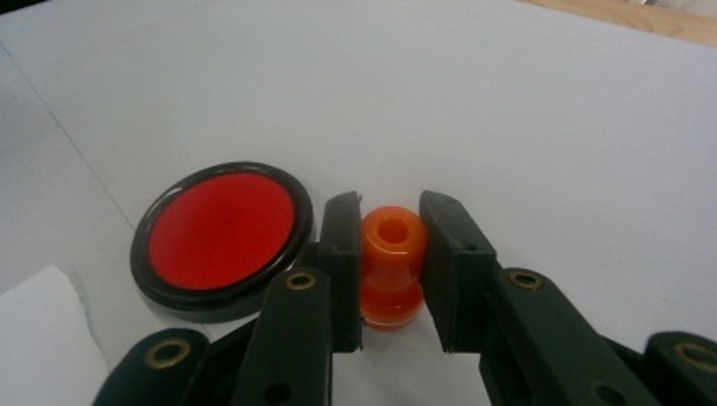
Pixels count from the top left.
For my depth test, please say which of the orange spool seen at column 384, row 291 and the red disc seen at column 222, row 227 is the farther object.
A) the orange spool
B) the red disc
B
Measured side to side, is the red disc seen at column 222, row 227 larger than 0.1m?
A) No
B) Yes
A
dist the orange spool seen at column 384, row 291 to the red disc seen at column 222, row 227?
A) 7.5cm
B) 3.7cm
A
